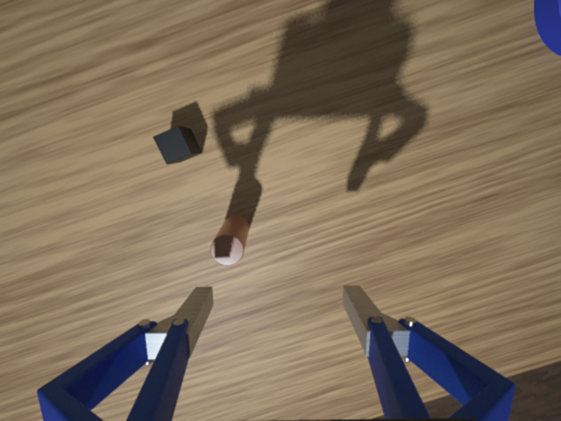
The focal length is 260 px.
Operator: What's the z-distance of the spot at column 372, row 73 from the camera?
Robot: Estimated at 20.2 cm.
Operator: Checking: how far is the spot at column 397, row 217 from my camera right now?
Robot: That's 23.1 cm.
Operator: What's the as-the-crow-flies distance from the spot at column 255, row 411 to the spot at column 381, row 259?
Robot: Close to 21.1 cm.
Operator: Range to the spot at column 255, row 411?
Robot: It's roughly 27.4 cm from the lens.
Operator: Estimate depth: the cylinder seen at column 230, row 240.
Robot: 17.4 cm, roughly.
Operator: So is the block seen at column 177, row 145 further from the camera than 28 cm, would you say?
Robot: no
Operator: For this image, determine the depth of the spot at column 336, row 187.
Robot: That's 22.2 cm.
